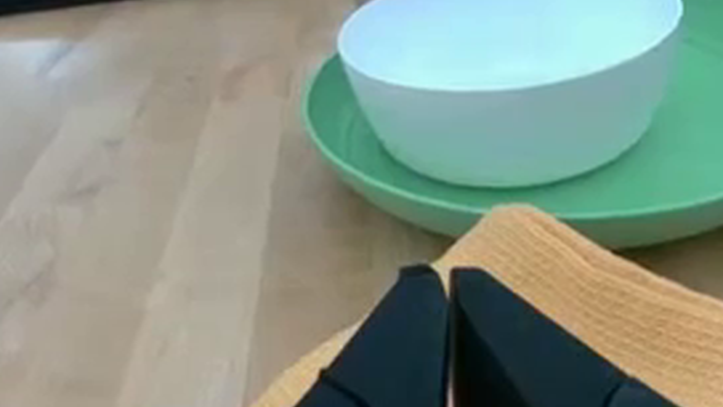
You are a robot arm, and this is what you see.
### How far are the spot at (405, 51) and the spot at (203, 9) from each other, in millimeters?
Approx. 293 millimeters

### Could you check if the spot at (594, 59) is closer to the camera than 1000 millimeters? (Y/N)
Y

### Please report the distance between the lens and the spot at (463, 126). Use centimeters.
Approx. 34.9 centimeters

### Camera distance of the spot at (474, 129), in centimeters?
Approx. 34.7 centimeters

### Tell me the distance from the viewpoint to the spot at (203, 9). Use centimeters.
Approx. 67.4 centimeters

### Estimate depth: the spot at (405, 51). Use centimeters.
Approx. 43.2 centimeters

